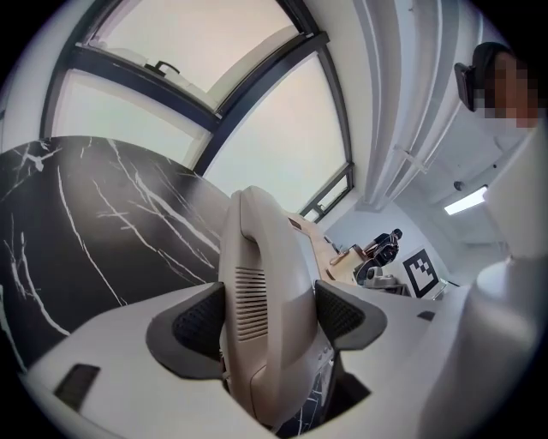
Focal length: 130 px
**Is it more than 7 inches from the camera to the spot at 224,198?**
yep

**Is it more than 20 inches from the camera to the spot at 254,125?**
yep

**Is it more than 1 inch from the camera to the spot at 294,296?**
yep

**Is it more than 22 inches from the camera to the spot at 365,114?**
yep

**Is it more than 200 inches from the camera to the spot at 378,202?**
nope

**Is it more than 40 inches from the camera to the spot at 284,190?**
yep

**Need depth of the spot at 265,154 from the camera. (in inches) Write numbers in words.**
thirty-eight inches

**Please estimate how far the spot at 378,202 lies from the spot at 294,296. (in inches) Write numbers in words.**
one hundred thirty-four inches

